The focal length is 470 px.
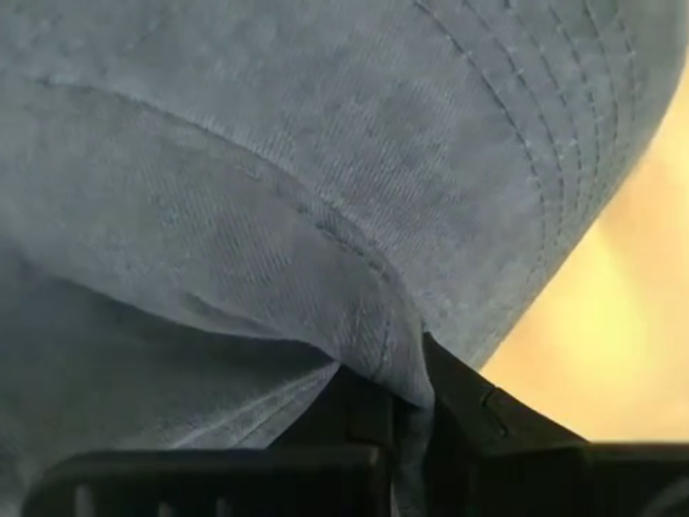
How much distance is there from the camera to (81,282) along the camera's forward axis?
115 millimetres

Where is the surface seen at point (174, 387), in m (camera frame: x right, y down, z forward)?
(-0.044, 0.033, 0.120)

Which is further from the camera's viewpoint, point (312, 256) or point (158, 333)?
point (158, 333)

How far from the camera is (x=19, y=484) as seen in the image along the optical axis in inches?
5.06

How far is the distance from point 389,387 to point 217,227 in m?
0.050

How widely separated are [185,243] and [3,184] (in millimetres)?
42

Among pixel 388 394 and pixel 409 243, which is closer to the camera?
pixel 388 394

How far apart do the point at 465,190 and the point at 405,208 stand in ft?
0.062

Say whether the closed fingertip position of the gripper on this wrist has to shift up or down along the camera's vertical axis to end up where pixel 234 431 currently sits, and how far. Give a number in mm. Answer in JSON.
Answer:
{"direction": "down", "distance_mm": 24}

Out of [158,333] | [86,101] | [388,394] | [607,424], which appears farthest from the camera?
[607,424]

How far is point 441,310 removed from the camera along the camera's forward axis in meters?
0.126

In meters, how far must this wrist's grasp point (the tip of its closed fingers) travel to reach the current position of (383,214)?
0.030

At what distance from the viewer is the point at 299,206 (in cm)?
10.0

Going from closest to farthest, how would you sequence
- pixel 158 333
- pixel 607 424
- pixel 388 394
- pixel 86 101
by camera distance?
pixel 388 394 → pixel 86 101 → pixel 158 333 → pixel 607 424

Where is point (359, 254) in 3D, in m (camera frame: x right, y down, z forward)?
(0.003, -0.001, 0.102)

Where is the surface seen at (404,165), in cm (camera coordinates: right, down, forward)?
(1.4, -2.1, 10.8)

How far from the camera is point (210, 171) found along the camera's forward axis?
9.8cm

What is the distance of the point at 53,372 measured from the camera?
4.82 inches

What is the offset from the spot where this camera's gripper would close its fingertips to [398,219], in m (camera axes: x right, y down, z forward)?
(0.002, -0.030, 0.001)

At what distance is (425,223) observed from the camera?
0.115 m

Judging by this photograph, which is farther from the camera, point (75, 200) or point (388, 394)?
point (75, 200)

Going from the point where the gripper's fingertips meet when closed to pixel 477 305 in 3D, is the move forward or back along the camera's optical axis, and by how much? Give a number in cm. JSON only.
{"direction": "forward", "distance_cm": 2.6}

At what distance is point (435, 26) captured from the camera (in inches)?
4.03

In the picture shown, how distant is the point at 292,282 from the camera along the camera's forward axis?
98 mm

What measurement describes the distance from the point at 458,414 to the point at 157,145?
7.9 centimetres

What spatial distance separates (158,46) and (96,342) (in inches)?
2.95

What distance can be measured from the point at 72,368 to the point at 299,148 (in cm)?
8.5
